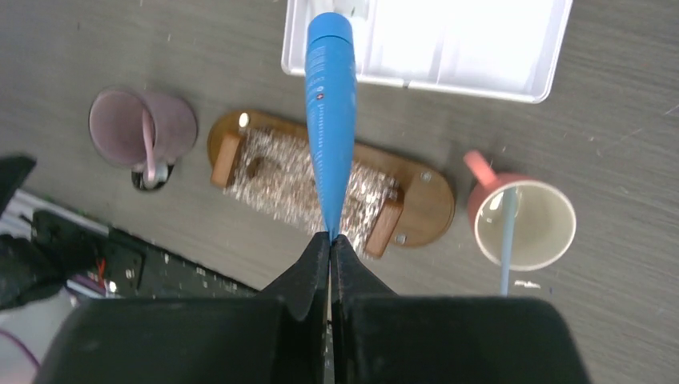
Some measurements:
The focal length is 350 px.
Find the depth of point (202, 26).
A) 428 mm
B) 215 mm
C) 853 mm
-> A
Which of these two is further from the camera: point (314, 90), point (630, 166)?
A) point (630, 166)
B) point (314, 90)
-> A
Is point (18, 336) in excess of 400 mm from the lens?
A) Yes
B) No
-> A
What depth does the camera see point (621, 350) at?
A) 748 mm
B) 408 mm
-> B
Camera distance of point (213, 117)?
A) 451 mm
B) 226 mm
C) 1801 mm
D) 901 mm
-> A
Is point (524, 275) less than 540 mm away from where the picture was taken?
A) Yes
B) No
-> A
